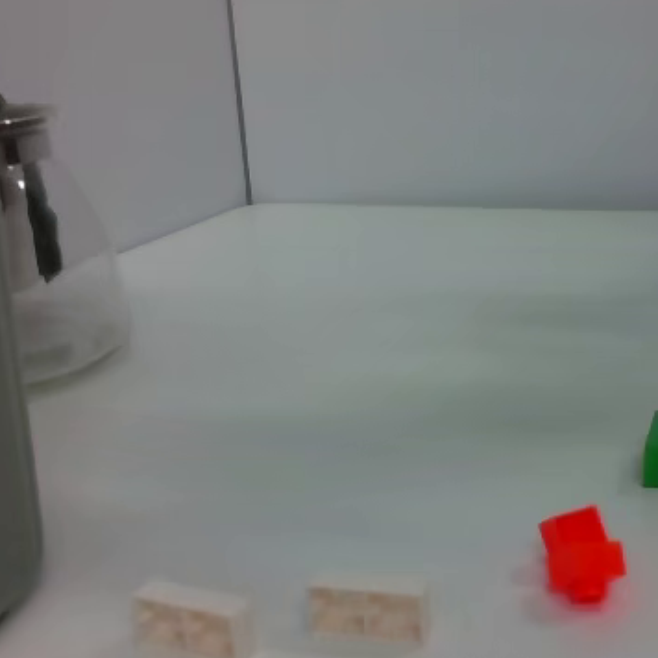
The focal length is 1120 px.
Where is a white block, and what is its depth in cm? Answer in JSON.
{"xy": [187, 620], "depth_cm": 29.0}
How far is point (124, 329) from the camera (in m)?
0.538
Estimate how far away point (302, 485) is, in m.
0.391
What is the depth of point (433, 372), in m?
0.493
